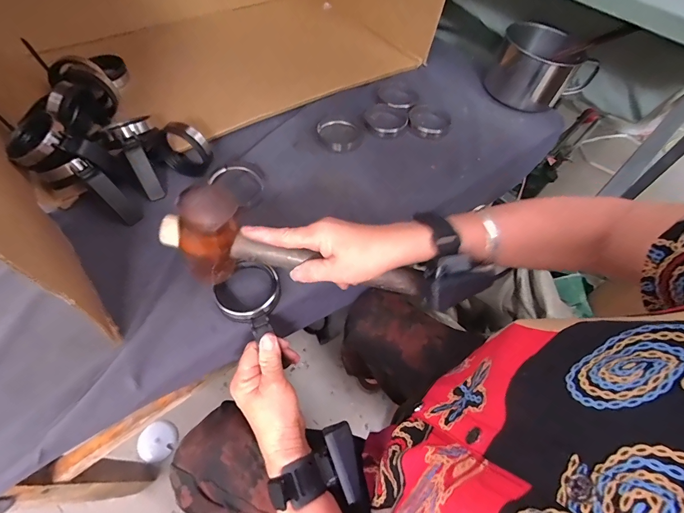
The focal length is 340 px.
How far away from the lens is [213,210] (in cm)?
30.7

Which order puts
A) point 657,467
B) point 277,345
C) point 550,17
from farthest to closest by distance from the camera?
point 550,17, point 277,345, point 657,467

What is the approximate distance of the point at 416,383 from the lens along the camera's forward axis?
1.565 ft

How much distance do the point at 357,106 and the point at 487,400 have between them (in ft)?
1.551

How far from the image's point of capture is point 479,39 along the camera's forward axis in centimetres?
76.1

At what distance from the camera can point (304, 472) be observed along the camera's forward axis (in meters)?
0.321

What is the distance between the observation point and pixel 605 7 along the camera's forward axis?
1.559 feet

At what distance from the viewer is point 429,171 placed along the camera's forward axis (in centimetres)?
50.9

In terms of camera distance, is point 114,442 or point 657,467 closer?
point 657,467

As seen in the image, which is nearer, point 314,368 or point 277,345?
point 277,345

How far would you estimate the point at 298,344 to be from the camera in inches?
33.05

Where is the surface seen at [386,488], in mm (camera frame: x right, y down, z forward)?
(43, 227, 335)

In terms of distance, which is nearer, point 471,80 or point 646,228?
point 646,228

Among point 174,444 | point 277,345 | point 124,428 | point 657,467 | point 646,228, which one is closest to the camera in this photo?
point 657,467

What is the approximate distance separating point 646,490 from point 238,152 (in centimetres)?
53.2

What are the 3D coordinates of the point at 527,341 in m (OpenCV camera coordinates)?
(0.150, 0.069, 0.278)

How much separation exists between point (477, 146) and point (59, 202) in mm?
585

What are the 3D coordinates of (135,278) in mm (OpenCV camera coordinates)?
(-243, 26, 405)

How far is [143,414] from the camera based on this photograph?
464mm

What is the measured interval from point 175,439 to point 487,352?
2.337 ft

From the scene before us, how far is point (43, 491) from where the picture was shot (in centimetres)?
42.1

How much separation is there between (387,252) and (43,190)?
0.439m

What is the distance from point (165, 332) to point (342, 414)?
0.538 meters
